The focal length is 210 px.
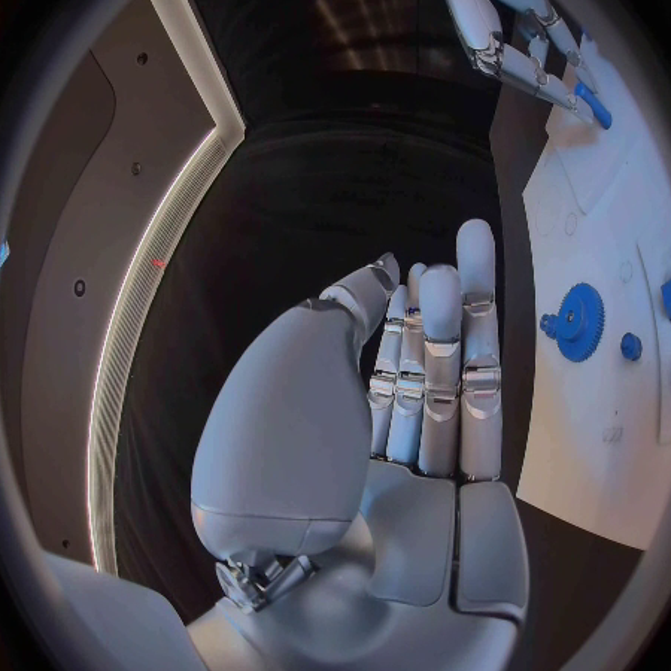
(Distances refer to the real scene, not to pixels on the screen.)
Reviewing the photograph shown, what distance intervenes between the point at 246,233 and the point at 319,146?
57.8 centimetres

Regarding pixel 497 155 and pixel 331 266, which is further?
pixel 331 266

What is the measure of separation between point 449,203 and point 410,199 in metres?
0.158

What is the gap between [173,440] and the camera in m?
0.728

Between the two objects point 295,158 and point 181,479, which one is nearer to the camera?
point 181,479

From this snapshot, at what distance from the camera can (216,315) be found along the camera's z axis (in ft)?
2.692

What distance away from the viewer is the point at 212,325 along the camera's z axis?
2.670ft

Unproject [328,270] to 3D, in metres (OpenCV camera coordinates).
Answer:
(-0.025, -0.186, 0.710)

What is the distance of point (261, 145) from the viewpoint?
1.204 m

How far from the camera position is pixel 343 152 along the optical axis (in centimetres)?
89.6

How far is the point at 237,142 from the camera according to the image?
1.388m

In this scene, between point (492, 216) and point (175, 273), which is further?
point (175, 273)

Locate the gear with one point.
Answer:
[577, 318]

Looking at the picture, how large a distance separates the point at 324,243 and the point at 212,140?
1507 mm

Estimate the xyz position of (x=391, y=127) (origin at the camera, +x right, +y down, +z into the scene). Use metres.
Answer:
(0.299, -0.941, 0.880)

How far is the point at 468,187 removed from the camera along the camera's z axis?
2.148 ft

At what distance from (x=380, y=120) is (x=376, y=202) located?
631 millimetres

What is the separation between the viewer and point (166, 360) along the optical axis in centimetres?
86.4
